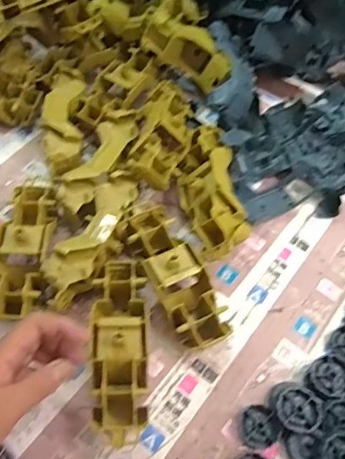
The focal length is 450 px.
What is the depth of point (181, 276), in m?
0.467
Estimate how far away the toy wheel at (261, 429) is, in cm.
43.3
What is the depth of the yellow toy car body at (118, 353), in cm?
45.7
